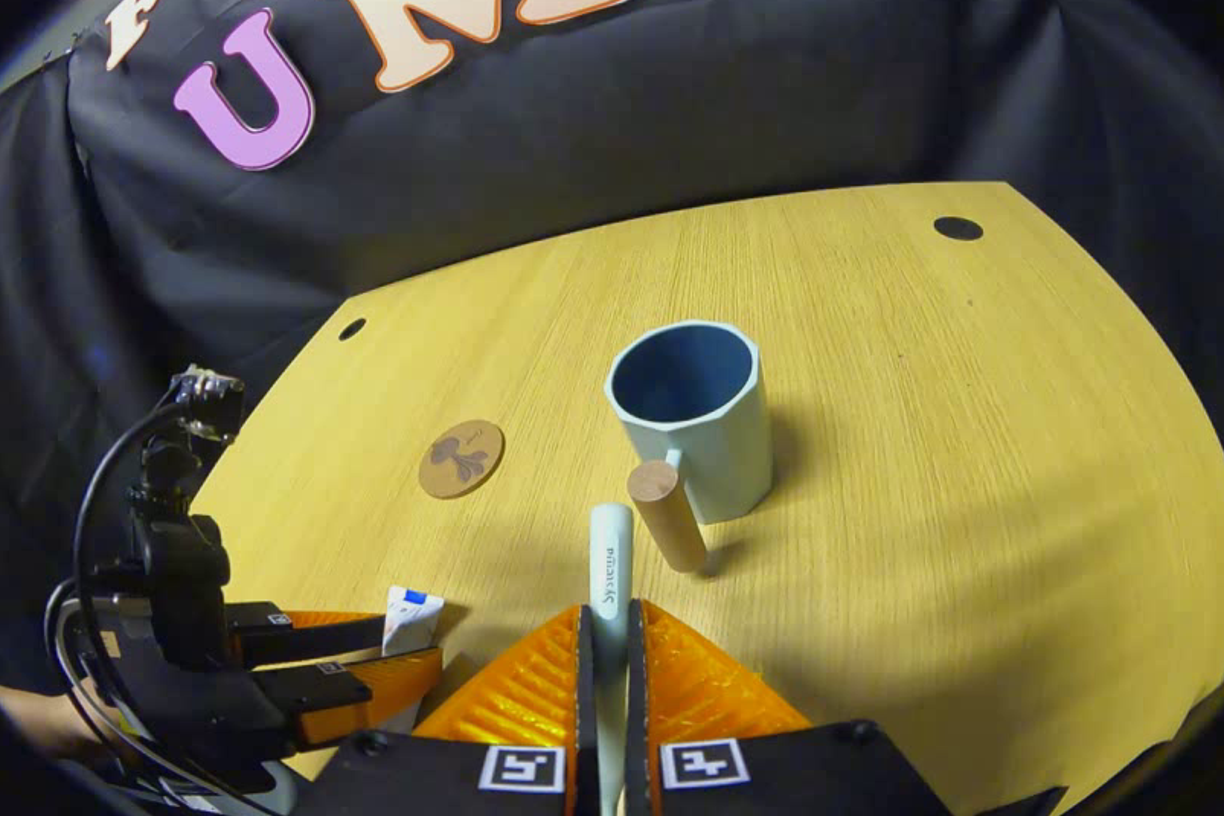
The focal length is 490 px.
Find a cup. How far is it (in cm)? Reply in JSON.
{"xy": [685, 379], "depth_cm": 28.4}
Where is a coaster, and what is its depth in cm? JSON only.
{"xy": [461, 458], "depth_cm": 39.5}
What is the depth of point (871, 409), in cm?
29.6
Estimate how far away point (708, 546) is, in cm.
27.1
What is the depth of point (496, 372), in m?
0.48
